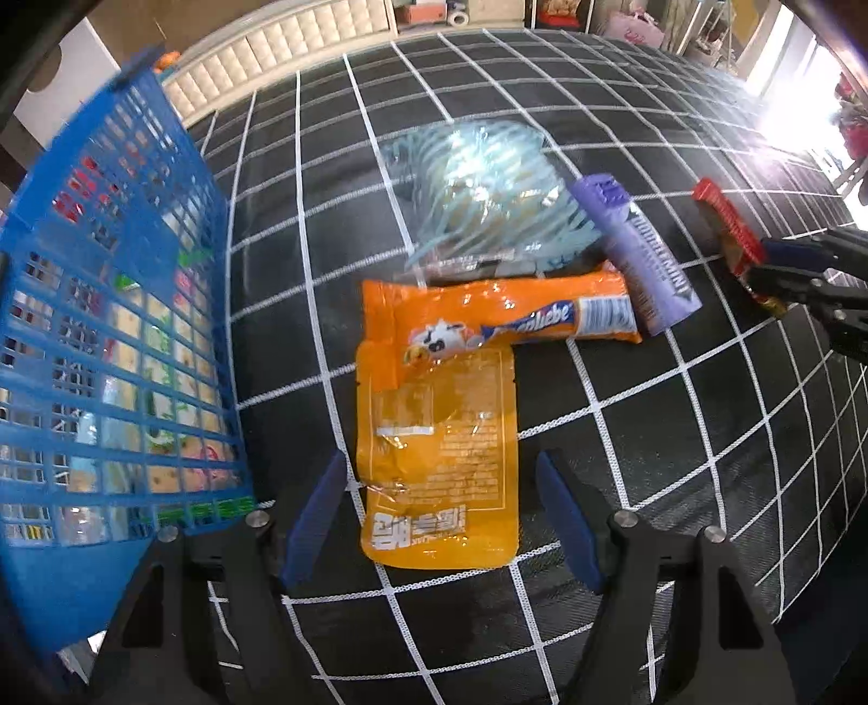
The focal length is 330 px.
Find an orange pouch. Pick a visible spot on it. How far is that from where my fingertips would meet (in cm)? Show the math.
Where the fingertips would meet: at (439, 451), depth ~ 13.1 cm
Orange pouch: at (438, 439), depth ~ 10.4 cm
Ahead = object depth - fingertip depth = 10.4 - 13.1 = -2.7 cm
Right of the fingertips ~ 0.0 cm
Down from the fingertips ~ -1.1 cm
Total distance = sqrt(ahead**2 + right**2 + down**2) = sqrt((-2.7)**2 + 0.0**2 + (-1.1)**2) = 2.9 cm
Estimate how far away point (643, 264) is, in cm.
10.5
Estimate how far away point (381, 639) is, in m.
0.09
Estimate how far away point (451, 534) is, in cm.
9.6
